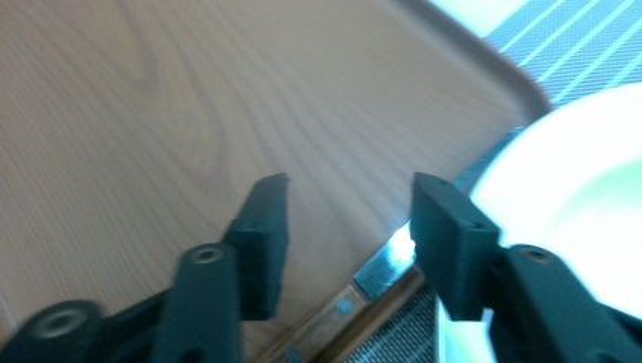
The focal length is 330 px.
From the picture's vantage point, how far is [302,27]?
18.8cm

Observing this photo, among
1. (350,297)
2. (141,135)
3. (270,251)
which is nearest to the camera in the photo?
(270,251)

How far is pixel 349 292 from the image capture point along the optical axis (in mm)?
144

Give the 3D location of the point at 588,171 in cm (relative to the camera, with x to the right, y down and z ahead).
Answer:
(10.5, -0.4, 12.8)

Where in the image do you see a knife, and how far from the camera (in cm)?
(356, 292), 14.4 cm

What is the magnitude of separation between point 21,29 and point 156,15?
8.3 centimetres

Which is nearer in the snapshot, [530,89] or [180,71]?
[530,89]

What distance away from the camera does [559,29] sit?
0.184 m

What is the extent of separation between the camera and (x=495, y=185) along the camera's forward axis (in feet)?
0.406

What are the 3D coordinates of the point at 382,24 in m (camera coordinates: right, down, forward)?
(0.035, -0.088, 0.185)

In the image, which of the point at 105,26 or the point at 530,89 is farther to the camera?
the point at 105,26

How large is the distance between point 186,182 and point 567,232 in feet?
0.564

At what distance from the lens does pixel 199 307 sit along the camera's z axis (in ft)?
0.176

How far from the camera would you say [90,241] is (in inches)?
6.20

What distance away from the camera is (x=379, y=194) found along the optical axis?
0.157 metres

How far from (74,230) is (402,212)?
158 mm

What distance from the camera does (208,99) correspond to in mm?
177

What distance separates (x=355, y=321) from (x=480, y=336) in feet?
0.181
